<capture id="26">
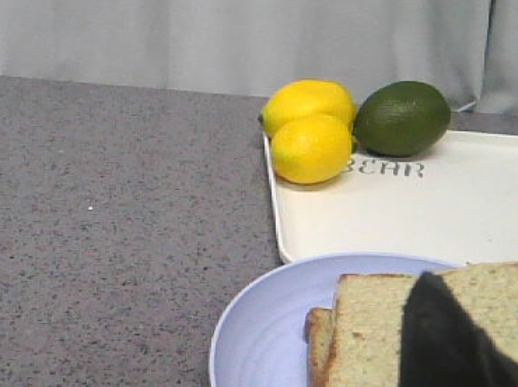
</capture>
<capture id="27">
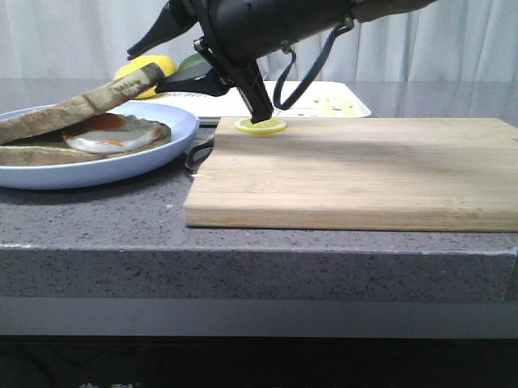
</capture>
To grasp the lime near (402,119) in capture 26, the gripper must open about 8.2 centimetres.
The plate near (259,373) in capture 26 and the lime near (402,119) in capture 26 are 32.3 centimetres apart.
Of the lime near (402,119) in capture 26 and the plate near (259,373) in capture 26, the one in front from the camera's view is the plate.
